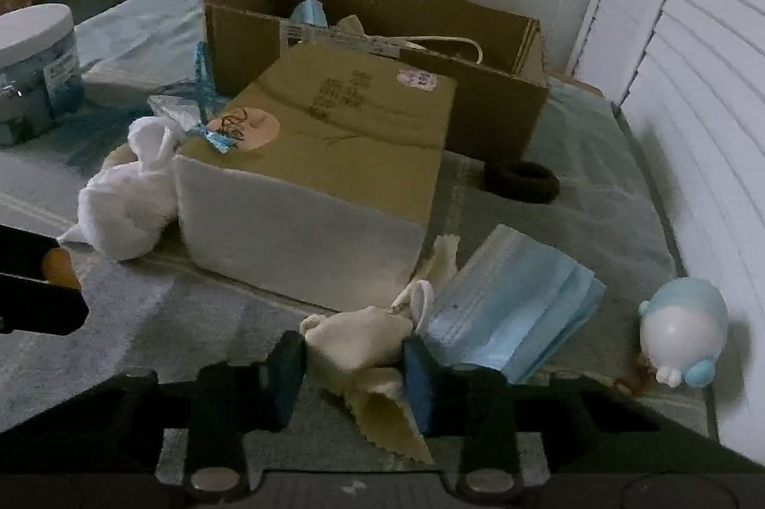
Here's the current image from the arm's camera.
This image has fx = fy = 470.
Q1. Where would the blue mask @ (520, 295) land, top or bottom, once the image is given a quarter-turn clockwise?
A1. Bottom

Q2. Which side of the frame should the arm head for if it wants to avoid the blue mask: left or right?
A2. Left

